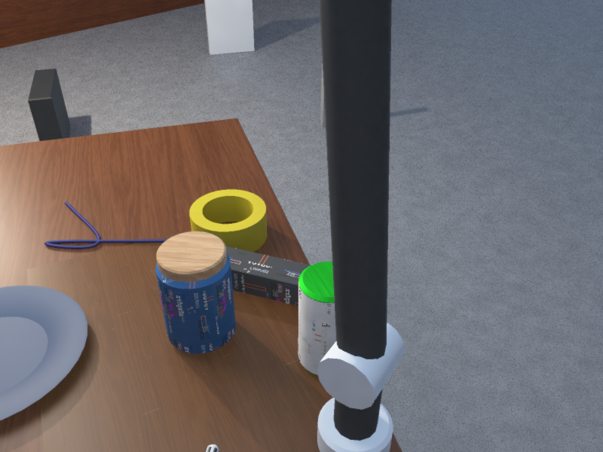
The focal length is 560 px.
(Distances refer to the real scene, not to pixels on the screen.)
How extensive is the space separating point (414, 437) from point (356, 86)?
1.095 metres

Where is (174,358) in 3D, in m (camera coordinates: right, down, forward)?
(-0.150, 0.157, 0.664)

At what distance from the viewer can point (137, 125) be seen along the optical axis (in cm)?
256.9

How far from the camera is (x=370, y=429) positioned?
1.749 ft

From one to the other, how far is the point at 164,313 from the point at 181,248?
0.273 ft

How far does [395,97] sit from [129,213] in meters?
2.179

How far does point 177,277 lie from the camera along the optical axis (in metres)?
0.601

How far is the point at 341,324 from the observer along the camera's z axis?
1.520 ft

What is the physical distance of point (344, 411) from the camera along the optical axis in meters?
0.520

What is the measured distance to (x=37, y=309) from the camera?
71.7 centimetres

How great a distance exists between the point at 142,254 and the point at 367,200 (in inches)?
20.47

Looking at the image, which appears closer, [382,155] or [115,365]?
[382,155]

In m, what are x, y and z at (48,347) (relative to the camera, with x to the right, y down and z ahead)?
(-0.301, 0.145, 0.670)

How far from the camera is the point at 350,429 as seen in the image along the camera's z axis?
1.738ft

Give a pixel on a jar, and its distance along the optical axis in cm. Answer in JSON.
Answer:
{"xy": [196, 291], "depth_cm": 60.8}

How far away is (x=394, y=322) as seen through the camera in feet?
5.102

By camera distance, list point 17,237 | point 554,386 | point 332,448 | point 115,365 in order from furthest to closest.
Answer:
point 554,386, point 17,237, point 115,365, point 332,448

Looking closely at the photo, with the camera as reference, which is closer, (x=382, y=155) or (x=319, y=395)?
(x=382, y=155)
